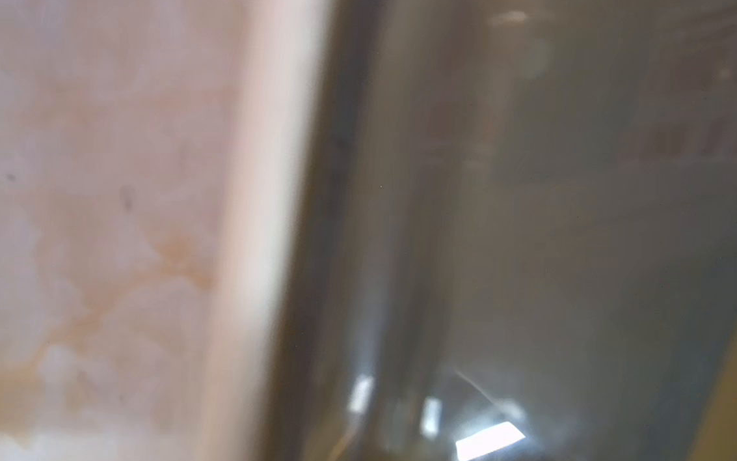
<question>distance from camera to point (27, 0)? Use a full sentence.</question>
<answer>Point (27, 0) sits 86mm from the camera.</answer>
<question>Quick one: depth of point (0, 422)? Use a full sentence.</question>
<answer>The distance from the camera to point (0, 422) is 93mm.</answer>
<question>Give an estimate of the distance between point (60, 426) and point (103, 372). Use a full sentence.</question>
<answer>Between point (60, 426) and point (103, 372), the distance is 17mm.</answer>
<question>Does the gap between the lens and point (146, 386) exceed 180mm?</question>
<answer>no</answer>
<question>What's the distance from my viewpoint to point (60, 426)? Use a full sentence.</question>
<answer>Along the camera's viewing axis, point (60, 426) is 96mm out.</answer>
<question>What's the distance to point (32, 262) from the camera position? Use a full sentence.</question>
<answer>Point (32, 262) lies at roughly 91mm from the camera.</answer>
